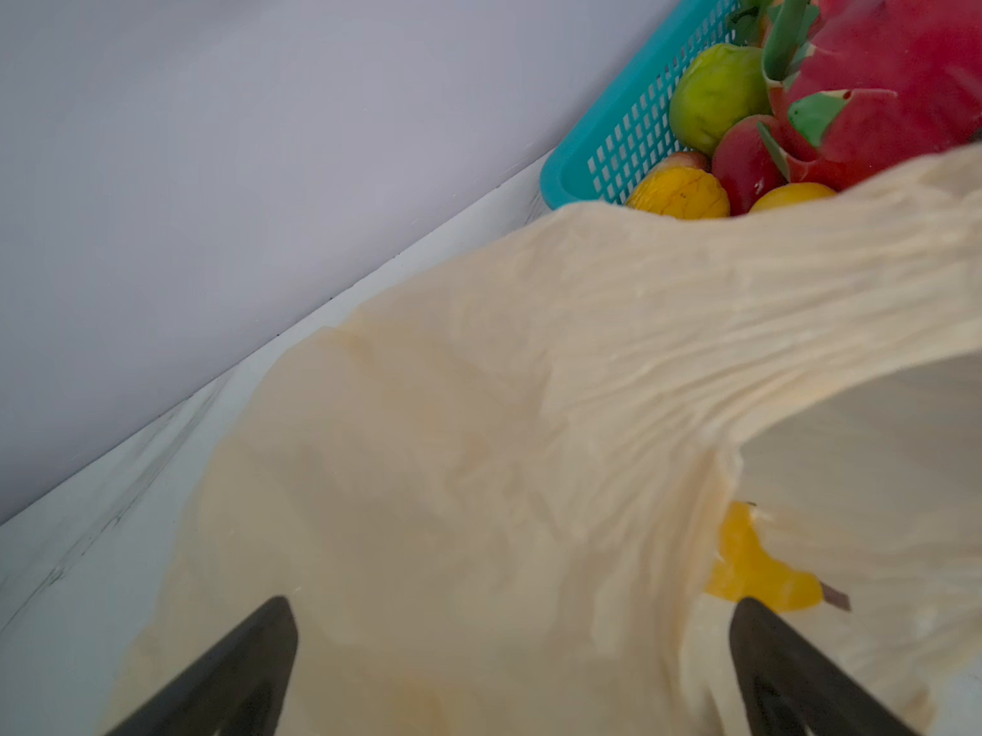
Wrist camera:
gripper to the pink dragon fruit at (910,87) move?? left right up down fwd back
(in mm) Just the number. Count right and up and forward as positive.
+161, +108, +140
